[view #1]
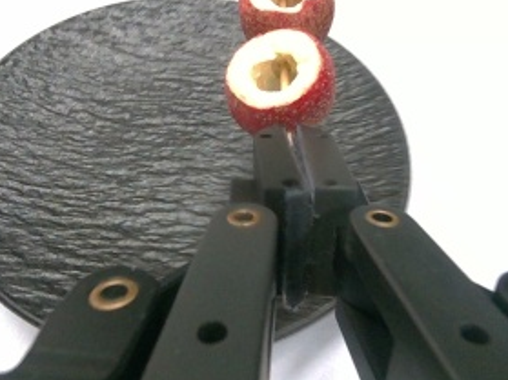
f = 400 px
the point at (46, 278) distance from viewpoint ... 146 mm
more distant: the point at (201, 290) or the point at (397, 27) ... the point at (397, 27)
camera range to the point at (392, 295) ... 62 mm
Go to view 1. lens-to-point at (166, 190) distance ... 182 mm
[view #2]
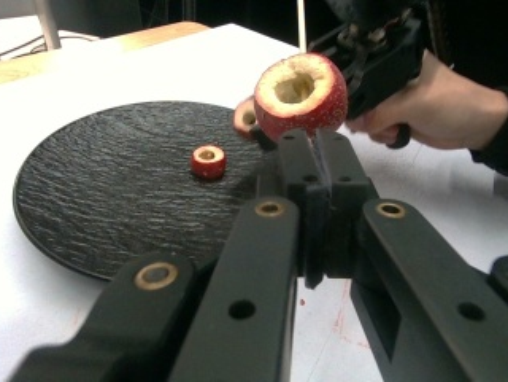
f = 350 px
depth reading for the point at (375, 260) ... 73 mm
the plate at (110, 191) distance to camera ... 254 mm
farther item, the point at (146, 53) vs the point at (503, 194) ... the point at (146, 53)
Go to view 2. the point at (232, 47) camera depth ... 553 mm
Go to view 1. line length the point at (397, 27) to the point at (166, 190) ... 213 mm
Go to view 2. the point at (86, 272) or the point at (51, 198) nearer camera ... the point at (86, 272)
